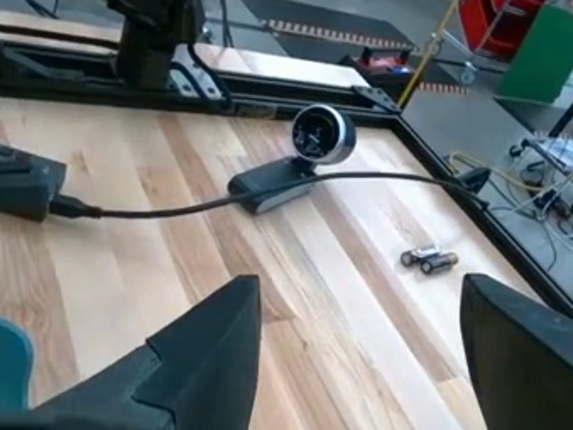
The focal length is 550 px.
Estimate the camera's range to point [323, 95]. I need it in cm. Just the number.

76.8

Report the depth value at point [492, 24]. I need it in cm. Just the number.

411.3

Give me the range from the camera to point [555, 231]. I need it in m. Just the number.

2.915

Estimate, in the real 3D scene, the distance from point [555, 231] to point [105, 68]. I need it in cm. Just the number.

286.4

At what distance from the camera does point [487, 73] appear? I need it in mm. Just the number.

4351

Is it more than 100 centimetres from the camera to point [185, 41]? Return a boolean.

False

